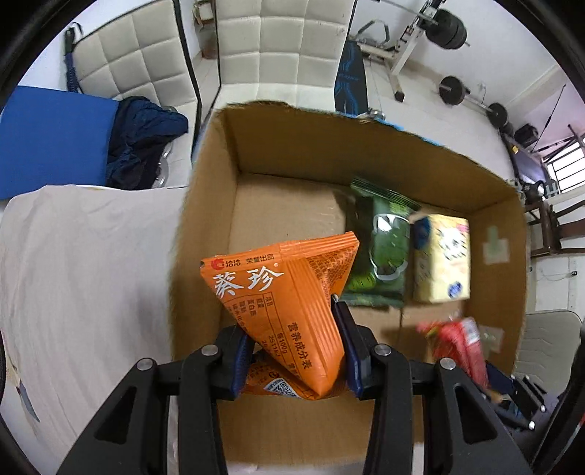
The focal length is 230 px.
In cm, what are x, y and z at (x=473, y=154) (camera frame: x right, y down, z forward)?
(145.7, -75.4, 125.7)

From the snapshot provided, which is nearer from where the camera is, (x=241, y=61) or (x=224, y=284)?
(x=224, y=284)

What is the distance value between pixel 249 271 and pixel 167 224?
0.192m

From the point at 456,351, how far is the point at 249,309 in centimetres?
20.2

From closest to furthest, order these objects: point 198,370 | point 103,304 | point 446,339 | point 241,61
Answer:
point 198,370 → point 446,339 → point 103,304 → point 241,61

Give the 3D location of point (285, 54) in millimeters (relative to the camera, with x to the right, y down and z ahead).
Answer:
(-23, -606, 511)

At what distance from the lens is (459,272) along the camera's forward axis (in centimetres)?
19.4

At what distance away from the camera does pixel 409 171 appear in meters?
0.190

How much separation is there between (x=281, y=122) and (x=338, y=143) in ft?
0.163

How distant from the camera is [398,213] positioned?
19.6 cm

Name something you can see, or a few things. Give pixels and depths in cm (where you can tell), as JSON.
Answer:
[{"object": "orange snack packet", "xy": [289, 311], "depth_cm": 7.9}, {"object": "cloth-covered table", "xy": [80, 263]}]

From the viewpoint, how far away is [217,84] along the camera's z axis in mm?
610

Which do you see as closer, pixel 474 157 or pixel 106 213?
pixel 106 213

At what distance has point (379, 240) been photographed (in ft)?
0.630

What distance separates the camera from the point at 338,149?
175 millimetres

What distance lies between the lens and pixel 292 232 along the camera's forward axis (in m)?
0.231

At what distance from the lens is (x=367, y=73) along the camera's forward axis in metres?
1.230

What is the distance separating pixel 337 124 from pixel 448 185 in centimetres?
14.8
